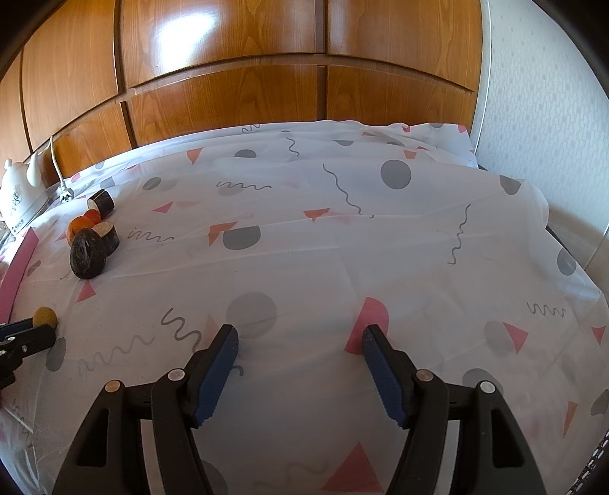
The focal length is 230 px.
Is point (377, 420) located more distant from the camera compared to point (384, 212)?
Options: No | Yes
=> No
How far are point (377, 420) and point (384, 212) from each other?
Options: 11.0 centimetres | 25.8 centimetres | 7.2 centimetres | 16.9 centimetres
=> 16.9 centimetres
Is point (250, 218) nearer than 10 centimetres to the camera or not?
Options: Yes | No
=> No
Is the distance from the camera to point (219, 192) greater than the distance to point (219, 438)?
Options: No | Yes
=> Yes
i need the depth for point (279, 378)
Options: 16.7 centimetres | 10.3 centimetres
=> 10.3 centimetres
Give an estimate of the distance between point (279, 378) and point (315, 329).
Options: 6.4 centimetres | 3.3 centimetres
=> 3.3 centimetres
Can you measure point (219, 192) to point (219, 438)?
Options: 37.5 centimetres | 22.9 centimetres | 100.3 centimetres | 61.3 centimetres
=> 22.9 centimetres
